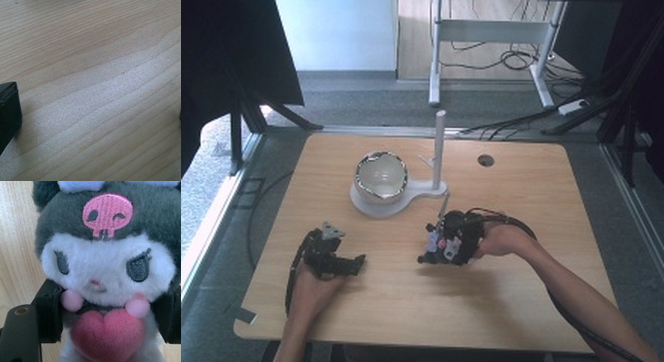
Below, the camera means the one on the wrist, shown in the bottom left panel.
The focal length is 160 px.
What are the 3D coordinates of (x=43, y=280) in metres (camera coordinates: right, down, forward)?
(-0.040, 0.007, 0.138)

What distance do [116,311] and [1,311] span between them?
4.53 inches

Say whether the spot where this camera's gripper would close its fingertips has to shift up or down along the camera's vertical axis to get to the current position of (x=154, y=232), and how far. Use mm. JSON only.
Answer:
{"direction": "up", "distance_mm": 21}

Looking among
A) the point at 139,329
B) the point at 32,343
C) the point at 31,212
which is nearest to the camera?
the point at 32,343

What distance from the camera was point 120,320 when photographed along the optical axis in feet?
0.234

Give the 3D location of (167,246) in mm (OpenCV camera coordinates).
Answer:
(29, -10, 61)

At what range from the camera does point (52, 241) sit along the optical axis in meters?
0.069

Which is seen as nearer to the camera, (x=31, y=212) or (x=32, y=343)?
(x=32, y=343)

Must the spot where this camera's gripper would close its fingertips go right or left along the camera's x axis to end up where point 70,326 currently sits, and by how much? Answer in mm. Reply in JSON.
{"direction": "left", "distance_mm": 19}

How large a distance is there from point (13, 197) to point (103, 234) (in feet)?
0.339

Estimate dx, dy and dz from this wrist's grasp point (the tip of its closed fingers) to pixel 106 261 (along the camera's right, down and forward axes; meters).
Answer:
(-0.003, -0.010, -0.047)

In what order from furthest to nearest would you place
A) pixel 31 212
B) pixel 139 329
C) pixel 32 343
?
pixel 31 212 → pixel 139 329 → pixel 32 343

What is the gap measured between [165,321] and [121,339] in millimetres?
24

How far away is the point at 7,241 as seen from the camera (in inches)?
5.29

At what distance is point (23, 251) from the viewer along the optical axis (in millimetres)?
135

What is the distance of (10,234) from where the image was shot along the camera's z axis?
0.133 m

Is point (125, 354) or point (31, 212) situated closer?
point (125, 354)

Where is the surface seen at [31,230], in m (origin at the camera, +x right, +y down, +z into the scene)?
(-0.048, -0.033, 0.132)

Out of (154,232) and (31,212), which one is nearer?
(154,232)

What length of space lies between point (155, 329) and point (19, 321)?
0.204 ft

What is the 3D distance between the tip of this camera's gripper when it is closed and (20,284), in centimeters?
7.4

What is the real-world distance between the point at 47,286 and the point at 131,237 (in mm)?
46

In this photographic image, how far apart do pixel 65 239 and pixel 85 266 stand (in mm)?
14

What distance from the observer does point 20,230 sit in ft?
0.435

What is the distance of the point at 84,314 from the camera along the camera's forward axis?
0.248ft

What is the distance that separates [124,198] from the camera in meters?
0.059

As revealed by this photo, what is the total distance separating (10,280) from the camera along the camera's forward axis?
14.0cm
